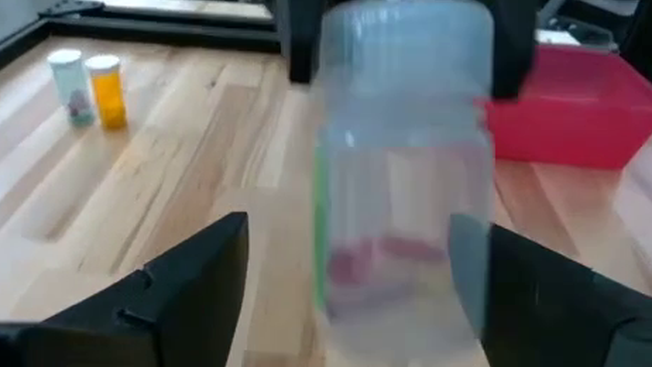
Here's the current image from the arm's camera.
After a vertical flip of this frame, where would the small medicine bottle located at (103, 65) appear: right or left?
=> Left.
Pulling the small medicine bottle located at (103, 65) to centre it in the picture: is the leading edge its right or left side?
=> Right.
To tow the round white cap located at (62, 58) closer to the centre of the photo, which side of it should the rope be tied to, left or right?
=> Right.
